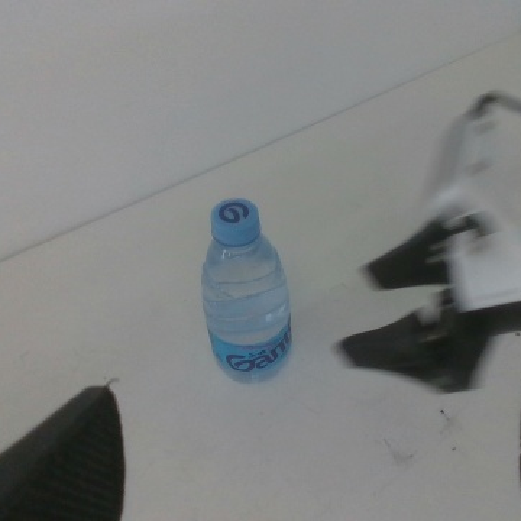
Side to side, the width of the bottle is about 60 mm.
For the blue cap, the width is 31 mm.
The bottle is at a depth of 449 mm.
